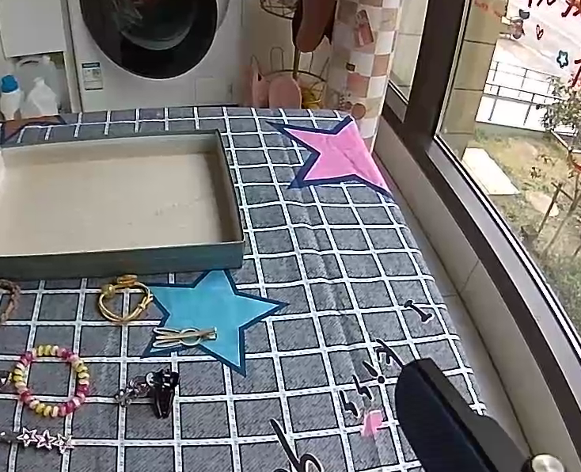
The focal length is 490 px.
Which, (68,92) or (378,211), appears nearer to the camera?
(378,211)

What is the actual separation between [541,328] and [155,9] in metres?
1.443

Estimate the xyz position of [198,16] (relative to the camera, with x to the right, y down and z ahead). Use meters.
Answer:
(-0.268, -0.694, 1.407)

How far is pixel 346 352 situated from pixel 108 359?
20.9 cm

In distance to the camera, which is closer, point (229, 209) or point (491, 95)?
point (229, 209)

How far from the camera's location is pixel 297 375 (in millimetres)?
403

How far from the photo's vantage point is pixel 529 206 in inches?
46.24

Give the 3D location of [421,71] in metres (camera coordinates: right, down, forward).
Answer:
(0.414, -0.487, 1.387)

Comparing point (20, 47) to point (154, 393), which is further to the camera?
point (20, 47)

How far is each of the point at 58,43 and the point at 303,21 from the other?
0.886 m

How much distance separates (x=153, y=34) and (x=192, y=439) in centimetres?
147.5

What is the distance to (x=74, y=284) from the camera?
0.442 m

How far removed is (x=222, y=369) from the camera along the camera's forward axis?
399mm

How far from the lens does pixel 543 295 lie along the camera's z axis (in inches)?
40.08

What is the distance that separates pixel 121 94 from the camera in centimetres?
171.9

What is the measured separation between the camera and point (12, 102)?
4.739 ft

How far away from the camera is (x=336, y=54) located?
130.4 centimetres
